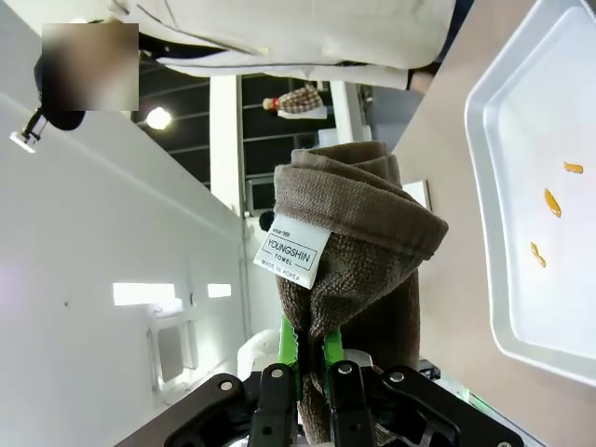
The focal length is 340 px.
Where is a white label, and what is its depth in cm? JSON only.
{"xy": [291, 250], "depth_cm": 11.7}
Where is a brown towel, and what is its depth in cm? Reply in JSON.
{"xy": [342, 188], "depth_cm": 11.1}
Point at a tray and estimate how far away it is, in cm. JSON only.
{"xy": [531, 107], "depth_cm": 30.4}
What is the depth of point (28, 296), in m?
1.375
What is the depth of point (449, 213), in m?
0.611
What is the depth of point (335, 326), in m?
0.118
